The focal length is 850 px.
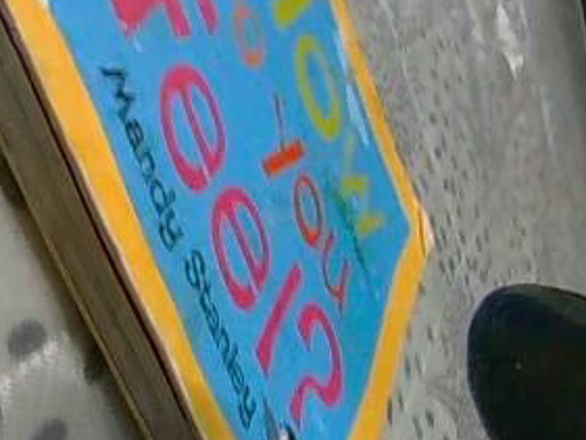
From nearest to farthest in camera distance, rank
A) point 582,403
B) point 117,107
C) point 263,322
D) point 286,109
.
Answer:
point 582,403 < point 117,107 < point 263,322 < point 286,109

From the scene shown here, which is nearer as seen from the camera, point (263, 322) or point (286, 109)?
point (263, 322)

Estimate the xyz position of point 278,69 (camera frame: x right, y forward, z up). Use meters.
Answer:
(-0.004, 0.205, 0.036)

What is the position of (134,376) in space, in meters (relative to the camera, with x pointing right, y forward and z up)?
(-0.025, 0.133, -0.025)

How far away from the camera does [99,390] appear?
13.6cm

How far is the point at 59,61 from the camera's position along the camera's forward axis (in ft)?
0.406

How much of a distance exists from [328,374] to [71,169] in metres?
0.091

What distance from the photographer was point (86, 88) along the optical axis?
128 mm

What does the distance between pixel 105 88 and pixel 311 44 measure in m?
0.109

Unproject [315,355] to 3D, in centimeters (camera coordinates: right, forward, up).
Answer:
(0.5, 18.8, -3.0)

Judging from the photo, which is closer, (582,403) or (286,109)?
(582,403)

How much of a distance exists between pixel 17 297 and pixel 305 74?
12.0cm

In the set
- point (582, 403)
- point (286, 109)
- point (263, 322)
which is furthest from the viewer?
point (286, 109)

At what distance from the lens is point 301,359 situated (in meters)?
0.180

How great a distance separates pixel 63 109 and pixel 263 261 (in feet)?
0.204

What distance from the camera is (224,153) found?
0.166 metres

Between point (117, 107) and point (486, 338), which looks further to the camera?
point (117, 107)

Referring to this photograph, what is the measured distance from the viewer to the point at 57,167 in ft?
0.404

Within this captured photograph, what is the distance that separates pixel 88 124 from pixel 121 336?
0.034m

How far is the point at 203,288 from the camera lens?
14.6 cm

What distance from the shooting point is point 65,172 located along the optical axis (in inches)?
4.85

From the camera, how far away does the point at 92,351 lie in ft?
0.448

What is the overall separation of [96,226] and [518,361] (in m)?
0.063
